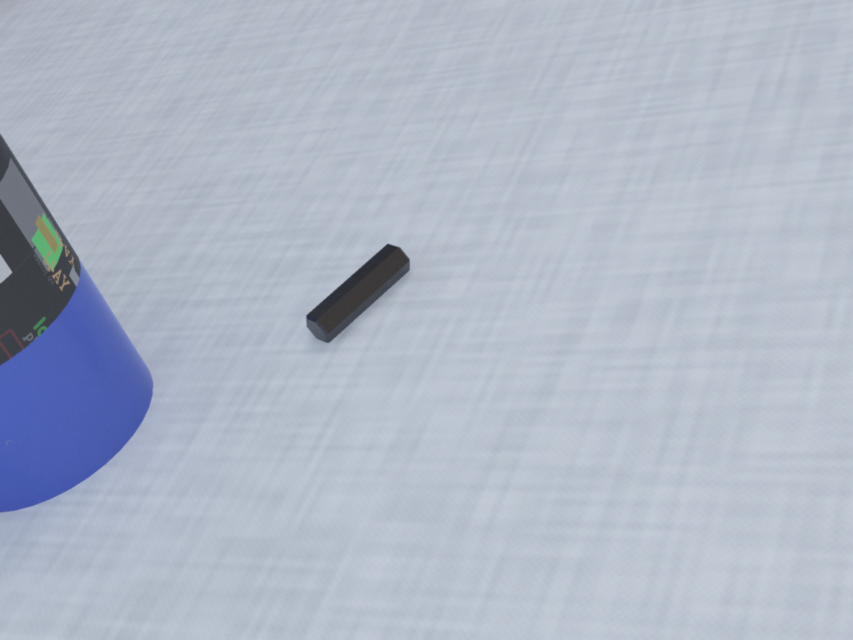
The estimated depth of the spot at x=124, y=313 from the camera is 41 cm.
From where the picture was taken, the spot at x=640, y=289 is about 33 cm away.
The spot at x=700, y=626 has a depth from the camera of 25 cm.
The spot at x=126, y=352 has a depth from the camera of 36 cm.
